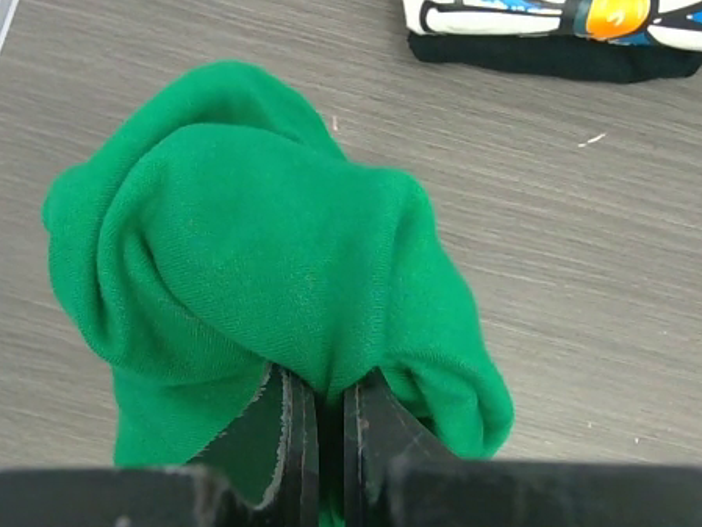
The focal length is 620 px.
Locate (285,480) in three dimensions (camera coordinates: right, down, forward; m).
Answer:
(-0.008, 0.026, 0.072)

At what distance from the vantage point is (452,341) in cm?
12.9

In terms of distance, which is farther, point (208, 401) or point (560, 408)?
point (560, 408)

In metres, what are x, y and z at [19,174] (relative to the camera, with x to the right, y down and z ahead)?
(-0.230, -0.062, 0.423)

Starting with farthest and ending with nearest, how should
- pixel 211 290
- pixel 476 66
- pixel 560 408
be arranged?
pixel 476 66
pixel 560 408
pixel 211 290

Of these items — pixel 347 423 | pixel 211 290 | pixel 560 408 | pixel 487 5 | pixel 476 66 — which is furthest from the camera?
pixel 476 66

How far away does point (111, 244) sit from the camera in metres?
0.129

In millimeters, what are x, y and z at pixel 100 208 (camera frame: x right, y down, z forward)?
(-53, -12, 130)

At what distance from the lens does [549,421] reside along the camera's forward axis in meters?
0.416

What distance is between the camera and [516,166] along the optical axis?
44.2 centimetres

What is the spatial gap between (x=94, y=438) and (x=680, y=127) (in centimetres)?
46.8

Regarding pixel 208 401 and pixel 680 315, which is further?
pixel 680 315

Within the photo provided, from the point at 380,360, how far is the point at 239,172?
4.9 centimetres

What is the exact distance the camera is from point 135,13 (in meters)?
0.445

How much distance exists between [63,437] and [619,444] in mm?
376

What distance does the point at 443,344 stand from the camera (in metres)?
0.128

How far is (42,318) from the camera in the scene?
0.409 m

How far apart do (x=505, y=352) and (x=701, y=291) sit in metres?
0.149

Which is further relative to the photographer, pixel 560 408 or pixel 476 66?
pixel 476 66

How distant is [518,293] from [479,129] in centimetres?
12.1

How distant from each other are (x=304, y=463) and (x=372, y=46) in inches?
16.25

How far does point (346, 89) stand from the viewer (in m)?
0.444

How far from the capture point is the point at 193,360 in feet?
0.448
